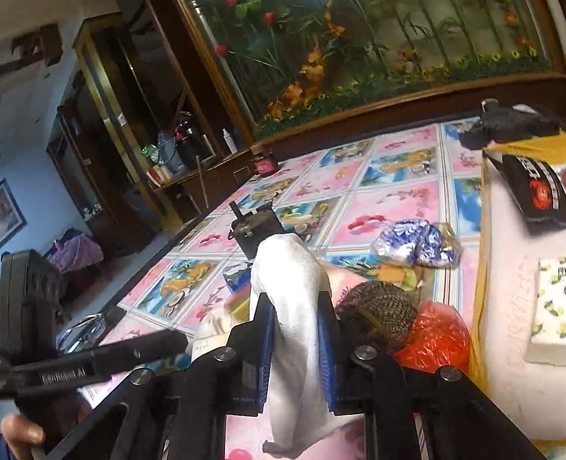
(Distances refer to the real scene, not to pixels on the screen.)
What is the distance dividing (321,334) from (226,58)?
67.92 inches

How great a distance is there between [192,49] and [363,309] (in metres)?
1.902

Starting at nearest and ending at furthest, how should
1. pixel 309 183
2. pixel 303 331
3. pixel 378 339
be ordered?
1. pixel 303 331
2. pixel 378 339
3. pixel 309 183

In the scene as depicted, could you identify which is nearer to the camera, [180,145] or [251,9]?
[251,9]

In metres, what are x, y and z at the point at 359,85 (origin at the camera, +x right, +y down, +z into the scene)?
(0.356, -0.679, 1.193)

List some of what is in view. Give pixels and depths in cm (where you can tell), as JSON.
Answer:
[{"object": "red mesh bag", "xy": [437, 335]}, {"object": "black pouch", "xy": [533, 191], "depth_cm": 19.0}, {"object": "bin", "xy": [481, 280]}, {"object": "tweed cap", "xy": [379, 304], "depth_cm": 16.5}, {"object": "blue-and-white bag", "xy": [415, 244], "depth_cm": 25.1}, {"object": "white cloth", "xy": [289, 280], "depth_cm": 11.4}]

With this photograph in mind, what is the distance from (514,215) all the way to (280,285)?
0.256 metres

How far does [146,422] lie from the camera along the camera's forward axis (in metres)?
0.051

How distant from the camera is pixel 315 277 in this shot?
0.115 metres

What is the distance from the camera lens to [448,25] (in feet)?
2.914

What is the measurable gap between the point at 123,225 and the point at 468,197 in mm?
3684

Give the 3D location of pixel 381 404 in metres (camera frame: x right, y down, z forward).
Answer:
(0.022, 0.041, 0.055)

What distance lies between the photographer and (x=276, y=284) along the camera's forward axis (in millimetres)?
115

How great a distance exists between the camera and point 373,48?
1.084m

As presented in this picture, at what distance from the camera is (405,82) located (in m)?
1.104

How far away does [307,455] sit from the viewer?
0.143m

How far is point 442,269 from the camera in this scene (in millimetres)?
227

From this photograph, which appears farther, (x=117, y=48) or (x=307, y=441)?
(x=117, y=48)
